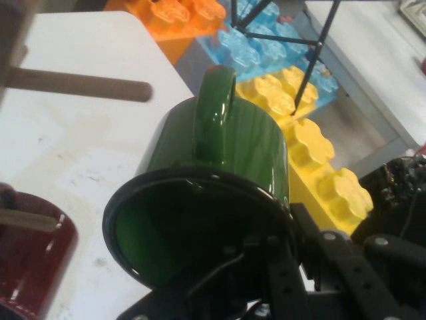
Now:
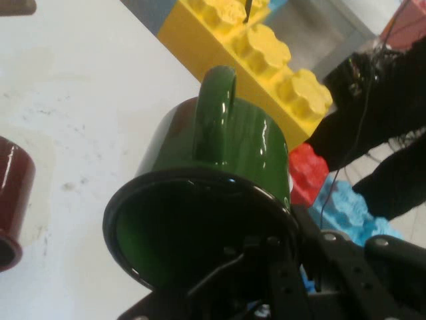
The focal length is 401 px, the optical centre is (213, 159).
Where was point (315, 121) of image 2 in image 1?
[353, 224]
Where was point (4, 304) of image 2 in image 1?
out of view
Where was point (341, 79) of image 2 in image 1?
[373, 181]
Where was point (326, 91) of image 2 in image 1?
[367, 194]
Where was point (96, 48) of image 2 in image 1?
[154, 122]
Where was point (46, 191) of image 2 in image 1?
[79, 264]
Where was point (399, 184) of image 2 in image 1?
out of view
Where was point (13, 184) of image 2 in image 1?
[56, 260]
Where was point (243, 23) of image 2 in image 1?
[291, 115]
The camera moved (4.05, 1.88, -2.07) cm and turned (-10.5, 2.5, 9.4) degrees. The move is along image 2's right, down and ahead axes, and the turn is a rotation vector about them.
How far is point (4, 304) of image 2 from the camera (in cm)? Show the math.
Same point in image 1: out of view, so can't triangulate
Estimated depth ≈ 38.2 cm
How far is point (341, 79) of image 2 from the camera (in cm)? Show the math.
Same point in image 1: (373, 181)
Lens distortion: small
Corrected for the turn = (373, 181) rotated by (10.5, -2.5, -9.4) degrees = (350, 83)
Disparity in x = 350 - 341 = 9 px, too small to triangulate
Estimated depth ≈ 201.5 cm
